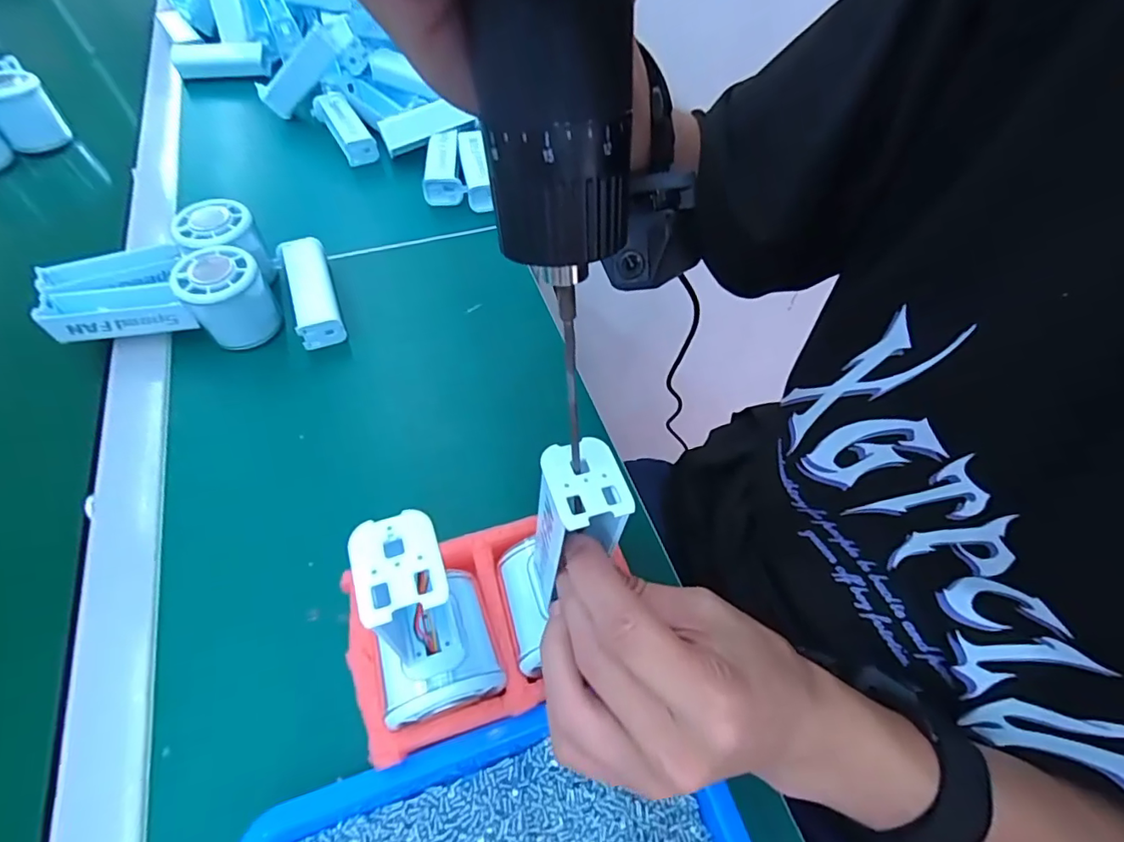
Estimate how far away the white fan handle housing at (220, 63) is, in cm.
65.0
